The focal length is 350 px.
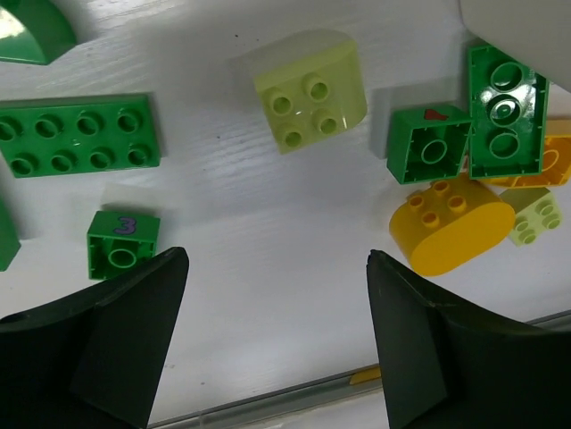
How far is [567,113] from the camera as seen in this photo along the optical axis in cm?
19.4

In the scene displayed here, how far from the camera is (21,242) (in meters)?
0.185

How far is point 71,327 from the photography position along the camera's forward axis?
0.074 metres

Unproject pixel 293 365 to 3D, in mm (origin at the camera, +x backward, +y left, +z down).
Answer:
(-307, -7, 129)

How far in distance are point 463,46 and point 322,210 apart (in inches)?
4.21

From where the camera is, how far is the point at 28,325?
2.66 inches

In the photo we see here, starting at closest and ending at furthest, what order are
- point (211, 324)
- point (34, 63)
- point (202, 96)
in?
point (34, 63), point (202, 96), point (211, 324)

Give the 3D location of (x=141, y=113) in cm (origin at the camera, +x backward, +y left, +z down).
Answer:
(-14.7, 6.1, -4.4)

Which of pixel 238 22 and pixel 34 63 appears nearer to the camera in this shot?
pixel 34 63

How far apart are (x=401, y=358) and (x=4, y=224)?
0.187 m

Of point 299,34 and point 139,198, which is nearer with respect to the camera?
point 299,34

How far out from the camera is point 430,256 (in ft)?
0.663

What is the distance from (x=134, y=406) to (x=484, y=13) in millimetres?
182

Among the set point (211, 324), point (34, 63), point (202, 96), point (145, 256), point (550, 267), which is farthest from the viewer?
point (550, 267)

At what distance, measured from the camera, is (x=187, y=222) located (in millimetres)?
196

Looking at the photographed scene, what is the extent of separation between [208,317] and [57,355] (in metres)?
0.185

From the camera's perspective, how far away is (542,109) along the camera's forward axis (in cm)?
15.7

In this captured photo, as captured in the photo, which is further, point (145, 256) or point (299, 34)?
point (145, 256)

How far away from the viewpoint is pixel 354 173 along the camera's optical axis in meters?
0.195

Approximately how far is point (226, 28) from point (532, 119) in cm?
14.5

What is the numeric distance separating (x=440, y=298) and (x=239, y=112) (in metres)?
0.118

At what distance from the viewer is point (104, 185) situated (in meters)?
0.174

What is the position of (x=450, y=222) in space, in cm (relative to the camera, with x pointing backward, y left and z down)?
(-18.9, -8.9, 0.2)
